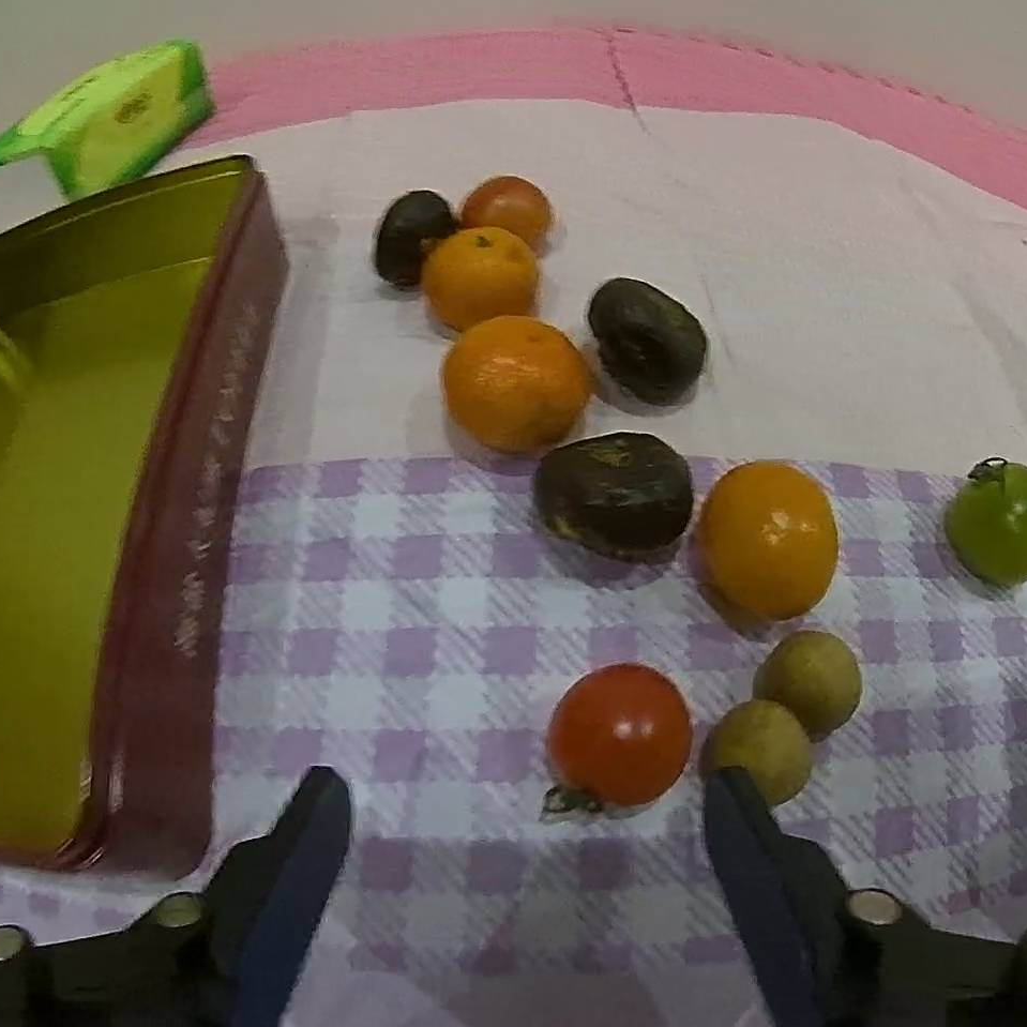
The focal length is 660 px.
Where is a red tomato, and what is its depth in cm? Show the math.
Position in the image: (620, 731)
Edges: (547, 738), (691, 736)
Size in the image = √((691 - 547)² + (738 - 736)²) = 144 px
Real size ≈ 3.1 cm
Depth = focal length × real size / size in the image = 660 × 3.1 / 144 = 14.2 cm
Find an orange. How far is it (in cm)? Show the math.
Position in the image: (513, 379)
Edges: (449, 350), (580, 416)
Size in the image = √((580 - 449)² + (416 - 350)²) = 147 px
Real size ≈ 4.0 cm
Depth = focal length × real size / size in the image = 660 × 4.0 / 147 = 18.0 cm
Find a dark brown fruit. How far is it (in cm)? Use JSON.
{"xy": [418, 220], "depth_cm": 19.4}
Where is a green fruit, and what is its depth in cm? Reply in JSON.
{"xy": [1001, 519], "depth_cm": 15.5}
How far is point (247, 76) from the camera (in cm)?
32.1
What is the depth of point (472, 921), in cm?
13.9
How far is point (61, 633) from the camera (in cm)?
16.4
